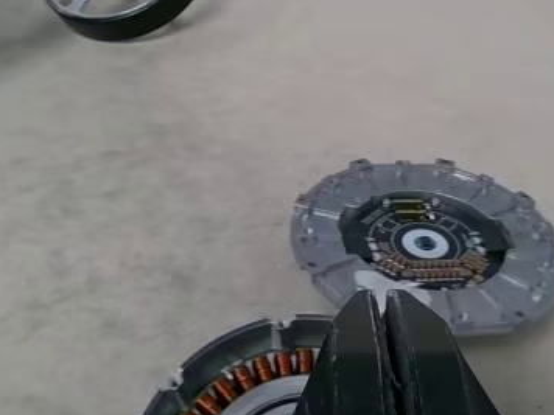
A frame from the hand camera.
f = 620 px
depth of the point at 483,319
[m] No need to be exact. Number only.
0.17

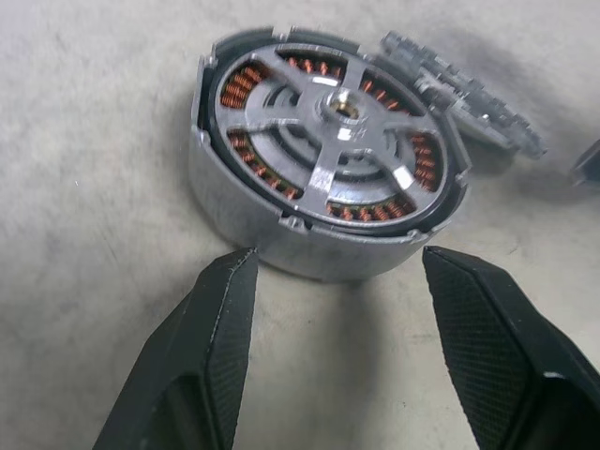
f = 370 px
depth of the point at 178,108
[m] No need to be exact. Number only.
0.14

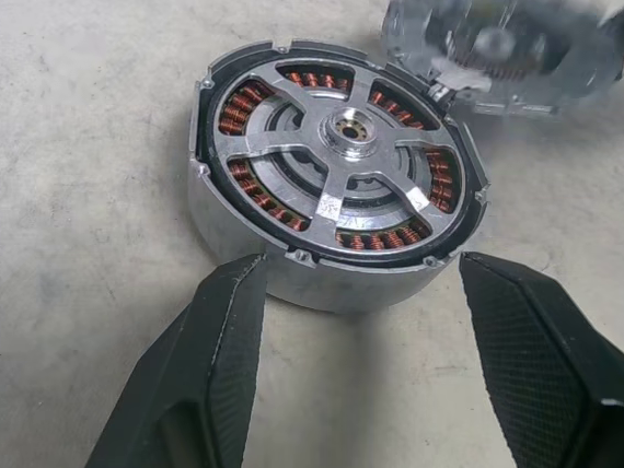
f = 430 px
depth of the point at 174,39
[m] No need to be exact. Number only.
0.17

